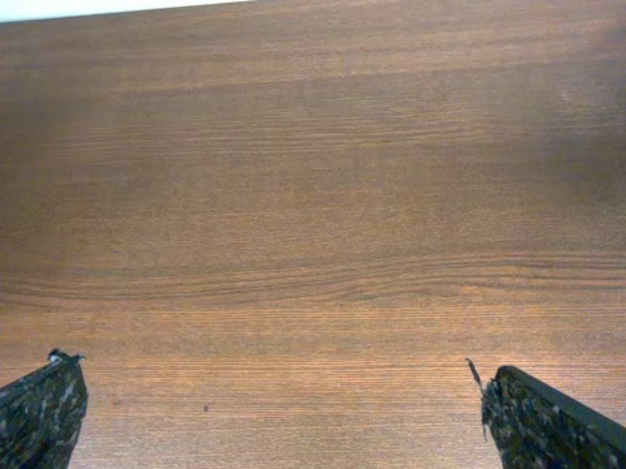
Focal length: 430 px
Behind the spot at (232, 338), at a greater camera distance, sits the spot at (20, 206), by 6.8cm.
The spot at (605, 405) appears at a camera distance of 35.7cm.
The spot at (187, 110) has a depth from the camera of 50.2cm.
